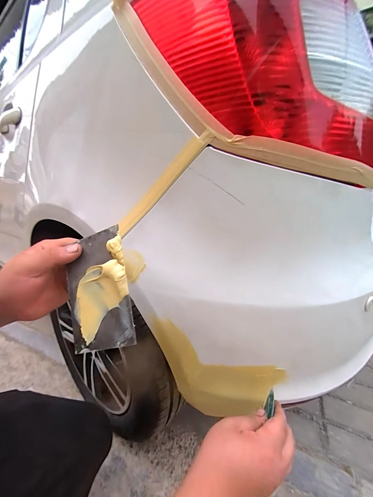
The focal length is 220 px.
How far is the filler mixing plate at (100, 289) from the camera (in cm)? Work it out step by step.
Opposite edges: (91, 234), (108, 349)
Actual size ≈ 13.8 cm
Size in the image = sqrt((108 - 91)^2 + (349 - 234)^2) = 116 px
Depth = focal length * actual size / size in the image = 220 * 13.8 / 116 = 26.2 cm
